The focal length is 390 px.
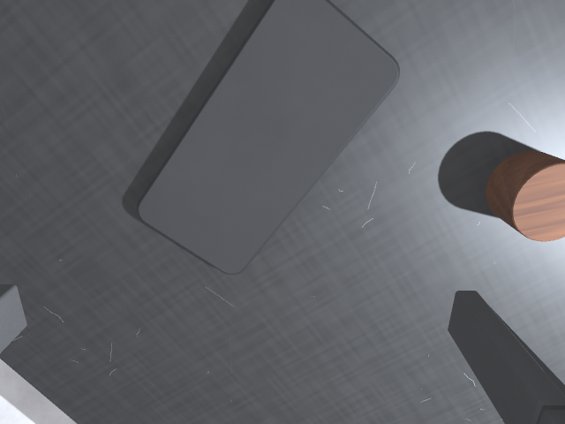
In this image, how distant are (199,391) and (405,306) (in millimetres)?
164

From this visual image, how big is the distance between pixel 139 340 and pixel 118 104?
161 mm

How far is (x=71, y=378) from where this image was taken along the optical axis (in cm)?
28.7

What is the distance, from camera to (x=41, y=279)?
25.6 cm

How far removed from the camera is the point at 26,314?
0.874 ft

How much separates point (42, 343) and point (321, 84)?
0.846 feet

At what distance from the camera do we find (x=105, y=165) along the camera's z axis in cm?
22.8

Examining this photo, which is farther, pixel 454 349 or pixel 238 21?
pixel 454 349

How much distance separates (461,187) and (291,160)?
0.104 m

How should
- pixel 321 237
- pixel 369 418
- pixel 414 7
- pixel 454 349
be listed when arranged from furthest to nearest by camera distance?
pixel 369 418 → pixel 454 349 → pixel 321 237 → pixel 414 7

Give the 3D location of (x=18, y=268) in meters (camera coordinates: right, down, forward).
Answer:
(-0.172, 0.037, 0.253)

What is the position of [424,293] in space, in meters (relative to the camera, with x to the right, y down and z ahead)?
(0.095, 0.055, 0.261)

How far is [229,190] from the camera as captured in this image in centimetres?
22.6

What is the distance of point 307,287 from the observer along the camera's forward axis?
259mm

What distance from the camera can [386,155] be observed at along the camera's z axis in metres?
0.227

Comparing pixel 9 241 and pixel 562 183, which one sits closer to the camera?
pixel 562 183

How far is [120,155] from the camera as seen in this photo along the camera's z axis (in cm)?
22.6
